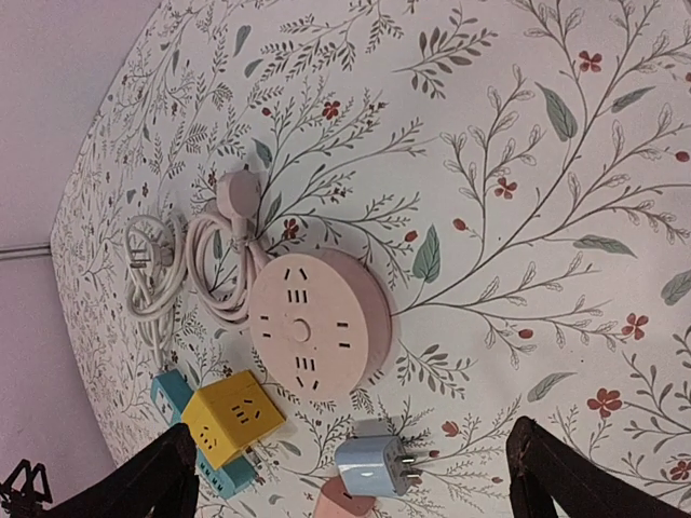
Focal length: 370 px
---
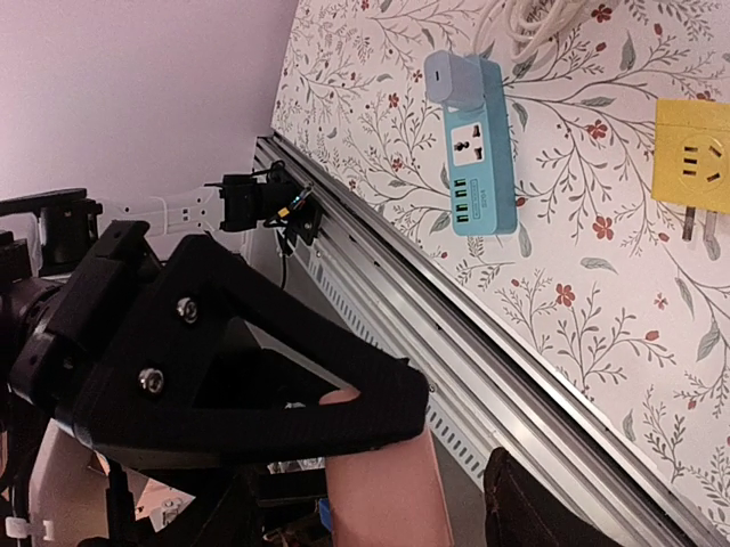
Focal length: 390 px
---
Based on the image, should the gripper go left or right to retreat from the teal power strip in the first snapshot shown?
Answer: right
